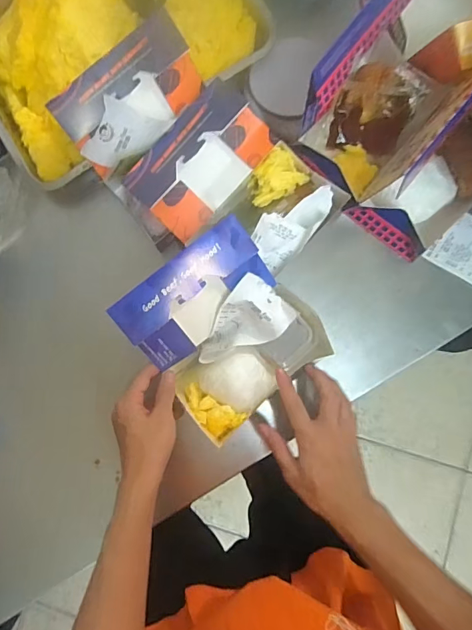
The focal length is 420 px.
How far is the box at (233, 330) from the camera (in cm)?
48.9
